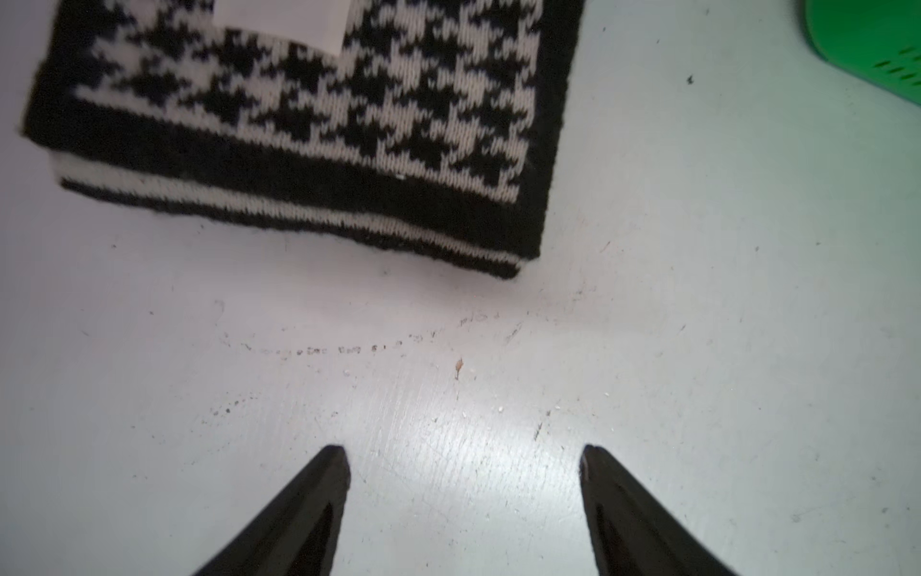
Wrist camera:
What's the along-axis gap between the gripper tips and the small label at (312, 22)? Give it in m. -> ~0.090 m.
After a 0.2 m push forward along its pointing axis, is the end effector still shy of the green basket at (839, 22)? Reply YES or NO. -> NO.
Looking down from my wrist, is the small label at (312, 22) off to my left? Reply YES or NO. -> YES.
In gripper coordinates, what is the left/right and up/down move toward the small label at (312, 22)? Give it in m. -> Left: 0.057 m, then up: 0.116 m.
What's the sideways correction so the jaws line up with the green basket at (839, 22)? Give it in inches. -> Right: 7.3 in.
